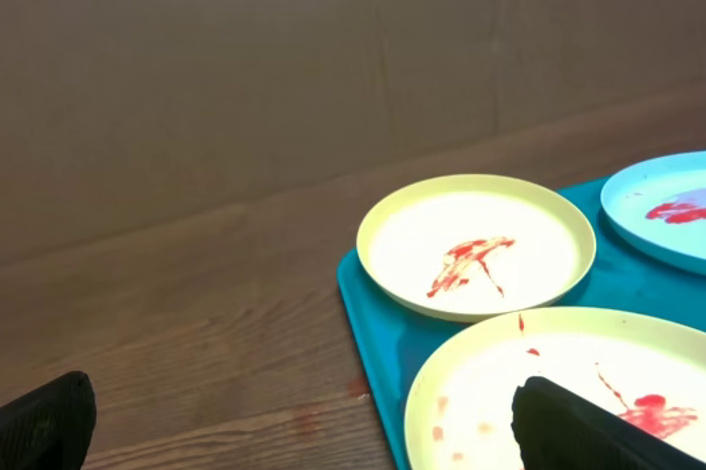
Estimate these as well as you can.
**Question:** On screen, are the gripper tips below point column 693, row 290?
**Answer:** yes

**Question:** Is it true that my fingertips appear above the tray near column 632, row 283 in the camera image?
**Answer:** no

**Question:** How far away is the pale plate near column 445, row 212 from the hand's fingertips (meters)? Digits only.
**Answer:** 0.357

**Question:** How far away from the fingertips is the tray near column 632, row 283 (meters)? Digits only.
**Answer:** 0.322

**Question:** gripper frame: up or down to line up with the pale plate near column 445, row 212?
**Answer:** down

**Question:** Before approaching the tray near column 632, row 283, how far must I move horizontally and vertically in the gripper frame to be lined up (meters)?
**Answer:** 0.237 right / 0.092 down

